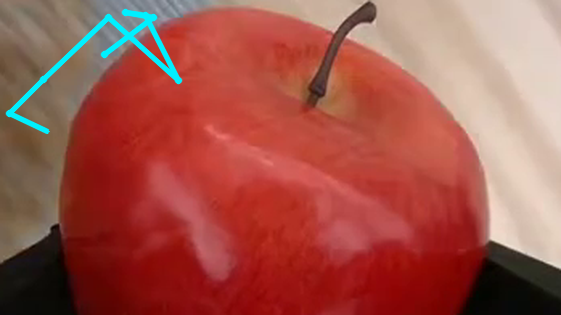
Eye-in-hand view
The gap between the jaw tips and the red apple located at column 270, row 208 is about 0.038 metres.
